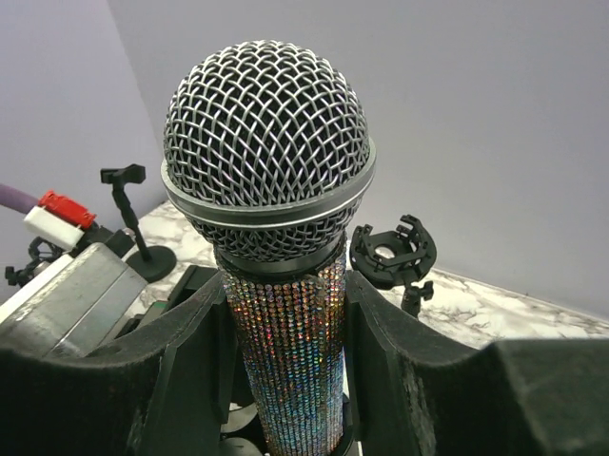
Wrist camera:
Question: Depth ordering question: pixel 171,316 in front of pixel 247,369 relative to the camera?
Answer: Yes.

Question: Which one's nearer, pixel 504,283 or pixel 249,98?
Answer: Pixel 249,98.

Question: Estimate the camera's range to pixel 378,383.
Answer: ~8 centimetres.

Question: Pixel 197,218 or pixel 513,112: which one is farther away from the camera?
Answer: Pixel 513,112.

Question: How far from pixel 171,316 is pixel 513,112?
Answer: ~57 centimetres.

